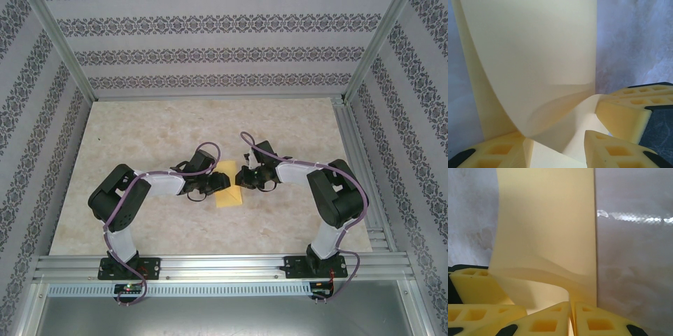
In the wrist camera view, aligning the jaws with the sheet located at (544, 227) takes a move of 0.8 inches left and 1.6 inches up.
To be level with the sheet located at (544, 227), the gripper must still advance 1.4 inches.
